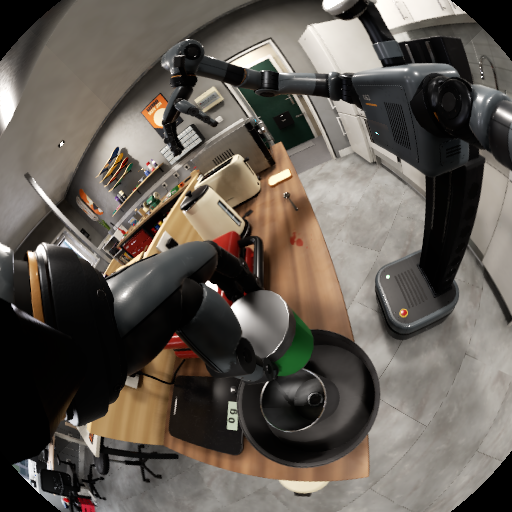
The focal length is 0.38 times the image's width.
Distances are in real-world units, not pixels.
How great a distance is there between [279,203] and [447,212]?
63.1 cm

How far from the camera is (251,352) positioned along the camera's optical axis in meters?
0.11

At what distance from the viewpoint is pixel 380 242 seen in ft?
4.36

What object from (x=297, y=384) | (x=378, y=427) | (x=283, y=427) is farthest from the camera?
(x=378, y=427)

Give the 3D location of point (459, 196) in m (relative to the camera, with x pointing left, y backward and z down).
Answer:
(-0.602, -0.324, -0.176)

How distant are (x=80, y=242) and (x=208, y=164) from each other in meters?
4.21

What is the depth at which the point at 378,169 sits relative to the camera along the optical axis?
1.87 metres

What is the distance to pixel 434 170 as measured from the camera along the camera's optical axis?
252mm

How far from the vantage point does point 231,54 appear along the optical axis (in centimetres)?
148.5

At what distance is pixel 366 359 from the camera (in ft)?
0.65

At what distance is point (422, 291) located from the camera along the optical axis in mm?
730

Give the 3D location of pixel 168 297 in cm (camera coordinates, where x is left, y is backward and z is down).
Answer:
(3.3, -6.8, 1.6)

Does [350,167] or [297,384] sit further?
[350,167]

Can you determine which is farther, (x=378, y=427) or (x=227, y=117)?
(x=227, y=117)

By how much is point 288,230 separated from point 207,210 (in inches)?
9.86

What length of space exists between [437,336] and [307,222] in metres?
1.07

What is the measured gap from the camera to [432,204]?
1.641ft

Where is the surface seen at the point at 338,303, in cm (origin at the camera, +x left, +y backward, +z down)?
(-16.0, -34.4, 9.2)

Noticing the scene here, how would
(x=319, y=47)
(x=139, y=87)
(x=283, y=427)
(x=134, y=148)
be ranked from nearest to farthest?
(x=283, y=427)
(x=319, y=47)
(x=139, y=87)
(x=134, y=148)

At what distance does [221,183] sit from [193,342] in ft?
2.60

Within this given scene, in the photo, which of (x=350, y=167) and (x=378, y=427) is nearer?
(x=378, y=427)

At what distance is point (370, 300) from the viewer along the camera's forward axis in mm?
1115

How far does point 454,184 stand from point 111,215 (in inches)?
185.94
